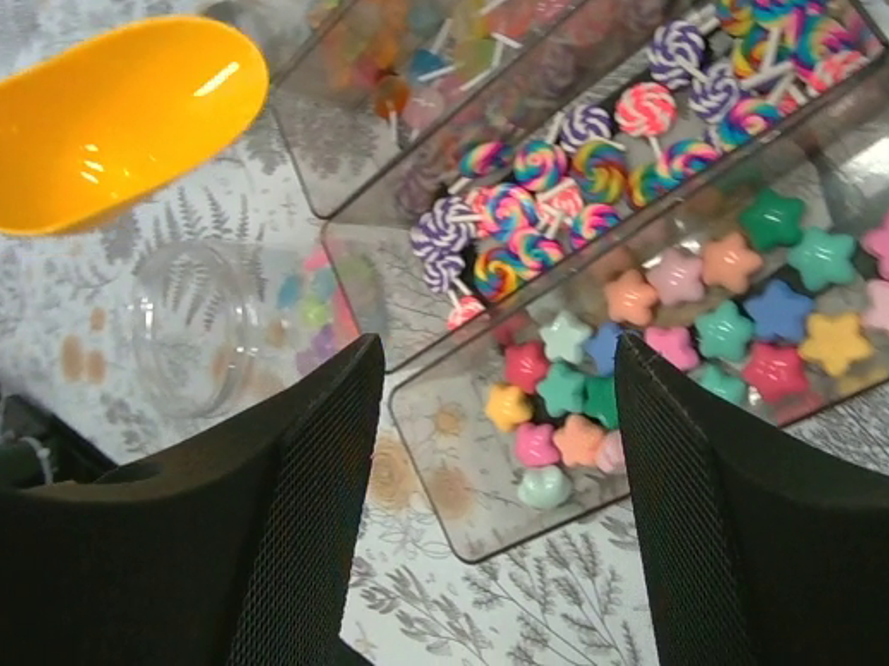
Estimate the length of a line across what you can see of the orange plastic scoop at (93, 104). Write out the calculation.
Real size ≈ 5.7 cm
Opposite edges: (68, 49), (138, 199)
Apparent size = √((138 - 68)² + (199 - 49)²) = 166 px
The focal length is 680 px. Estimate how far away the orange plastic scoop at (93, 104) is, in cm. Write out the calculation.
Depth = focal length × real size / apparent size = 680 × 5.7 / 166 = 23.3 cm
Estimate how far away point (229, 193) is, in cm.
44.9
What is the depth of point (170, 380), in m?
0.483
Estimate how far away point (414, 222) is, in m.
0.358
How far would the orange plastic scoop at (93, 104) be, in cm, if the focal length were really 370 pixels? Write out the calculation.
Depth = focal length × real size / apparent size = 370 × 5.7 / 166 = 12.7 cm
